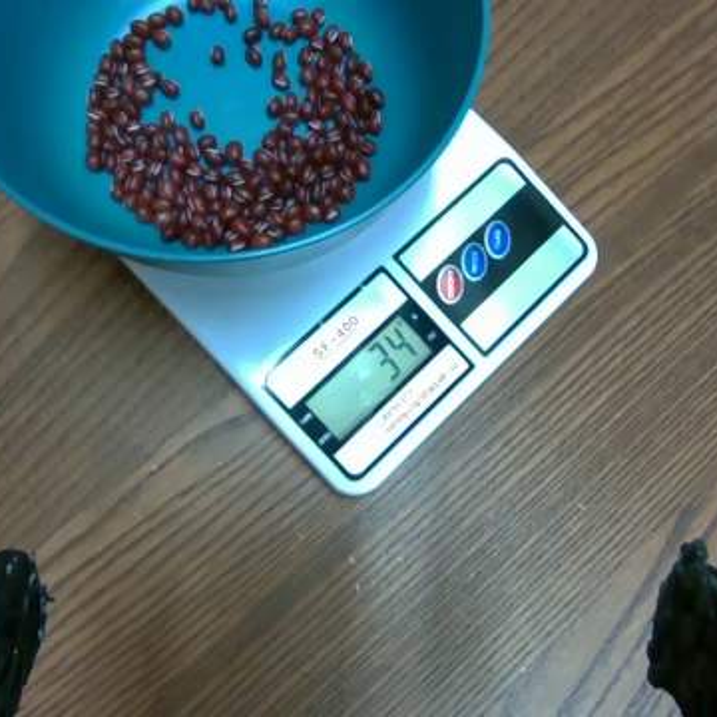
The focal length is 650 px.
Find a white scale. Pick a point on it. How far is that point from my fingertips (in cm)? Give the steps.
Where the fingertips would meet: pixel (352, 589), depth: about 9.5 cm
White scale: pixel (363, 327), depth: about 25.8 cm
Ahead = object depth - fingertip depth = 25.8 - 9.5 = 16.3 cm
Right of the fingertips: about 0.3 cm
Down from the fingertips: about -4.7 cm
Straight-line distance = sqrt(ahead^2 + right^2 + down^2) = sqrt(16.3^2 + 0.3^2 + (-4.7)^2) = 17.0 cm
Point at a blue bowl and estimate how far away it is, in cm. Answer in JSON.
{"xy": [12, 50], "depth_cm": 21.6}
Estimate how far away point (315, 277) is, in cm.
25.8
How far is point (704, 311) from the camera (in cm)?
29.1
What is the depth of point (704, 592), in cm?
8.4
